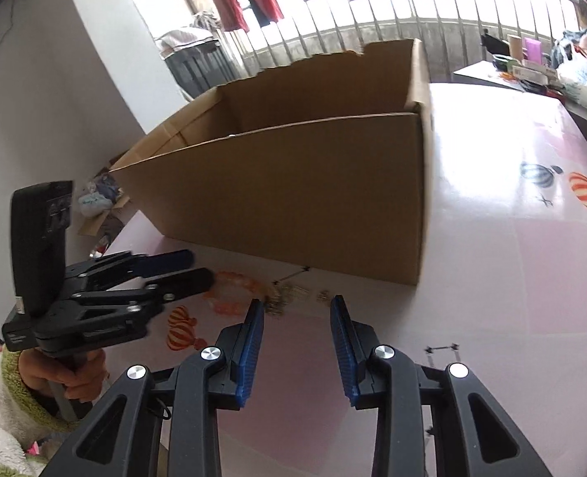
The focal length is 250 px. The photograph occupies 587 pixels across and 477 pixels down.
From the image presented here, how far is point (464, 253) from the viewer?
5.82 inches

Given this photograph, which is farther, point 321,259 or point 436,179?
point 436,179

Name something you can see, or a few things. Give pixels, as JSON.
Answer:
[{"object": "bracelet", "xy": [236, 293]}, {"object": "gold chain", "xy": [285, 297]}]

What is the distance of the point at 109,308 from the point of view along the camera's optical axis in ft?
0.381

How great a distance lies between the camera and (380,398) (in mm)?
64

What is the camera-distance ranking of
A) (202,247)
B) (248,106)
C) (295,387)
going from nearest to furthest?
(295,387) < (202,247) < (248,106)

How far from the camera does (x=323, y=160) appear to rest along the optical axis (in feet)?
0.330

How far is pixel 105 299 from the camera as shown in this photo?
0.420ft

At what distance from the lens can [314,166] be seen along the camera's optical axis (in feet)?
0.346

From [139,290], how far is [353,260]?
14.1 cm

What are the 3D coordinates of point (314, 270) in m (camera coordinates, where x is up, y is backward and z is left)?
(-0.024, -0.187, -0.016)

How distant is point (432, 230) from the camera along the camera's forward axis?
0.171 metres

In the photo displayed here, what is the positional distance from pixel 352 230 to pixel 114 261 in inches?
8.27

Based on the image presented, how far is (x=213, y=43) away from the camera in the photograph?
1.144 metres

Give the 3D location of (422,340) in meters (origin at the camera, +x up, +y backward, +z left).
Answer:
(-0.059, -0.124, -0.075)

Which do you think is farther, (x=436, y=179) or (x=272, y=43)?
(x=272, y=43)

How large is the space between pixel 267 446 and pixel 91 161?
1.597 m

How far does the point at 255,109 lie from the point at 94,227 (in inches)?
42.63
